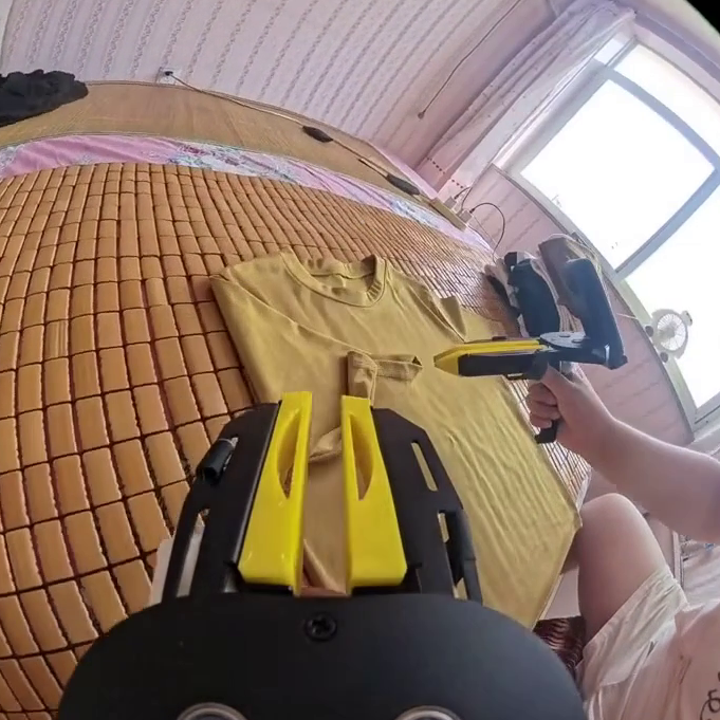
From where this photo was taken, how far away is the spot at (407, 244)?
about 67.3 centimeters

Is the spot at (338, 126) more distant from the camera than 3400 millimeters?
no

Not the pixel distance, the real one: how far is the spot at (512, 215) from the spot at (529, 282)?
about 129.5 centimeters

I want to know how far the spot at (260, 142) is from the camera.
about 67.5 centimeters

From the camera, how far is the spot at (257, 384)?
about 24.1 centimeters

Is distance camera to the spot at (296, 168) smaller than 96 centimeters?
yes

